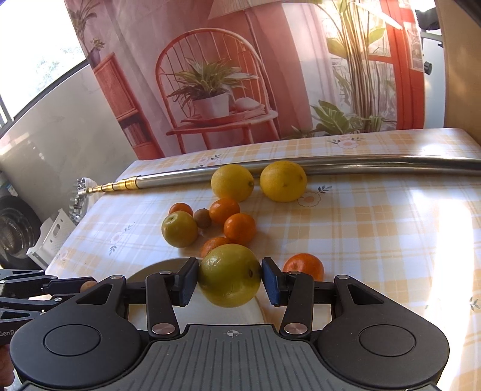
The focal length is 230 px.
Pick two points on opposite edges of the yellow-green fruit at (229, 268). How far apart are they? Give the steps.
Physical size ≈ 3.8 cm
Endpoints: (229, 243), (229, 307)
Size in the image = 307 − 243 = 64 px
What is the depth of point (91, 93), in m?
0.974
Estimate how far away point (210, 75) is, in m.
0.645
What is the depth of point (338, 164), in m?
0.284
